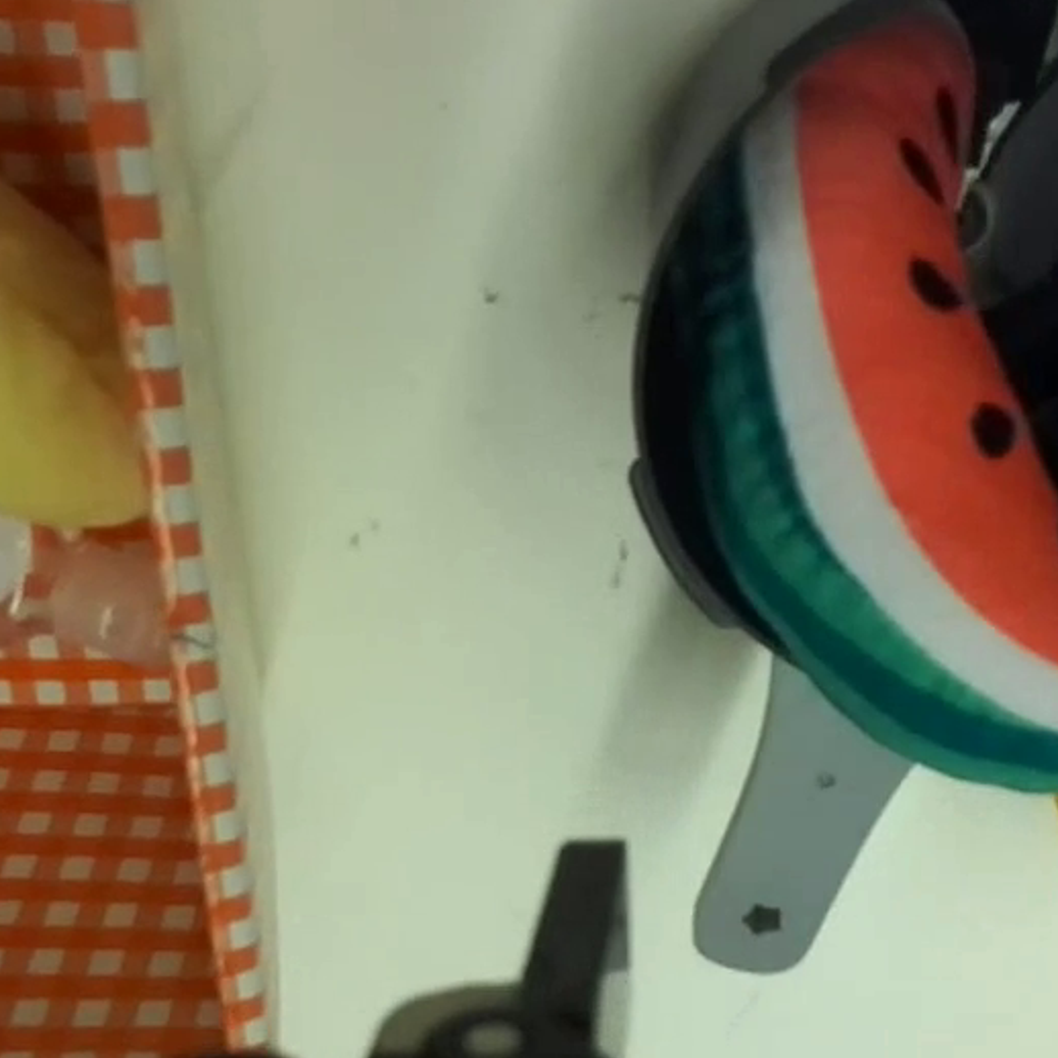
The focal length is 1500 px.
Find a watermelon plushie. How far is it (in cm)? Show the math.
Position in the image: (883, 501)
Edge pixels: (704, 482), (1012, 395)
Apparent span = √((1012 - 704)² + (482 - 395)²) = 320 px
Physical span ≈ 4.6 cm
Depth = focal length · physical span / apparent span = 1500 · 4.6 / 320 = 21.6 cm
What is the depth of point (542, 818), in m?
0.350
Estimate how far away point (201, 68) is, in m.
0.257
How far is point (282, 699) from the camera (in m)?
0.326
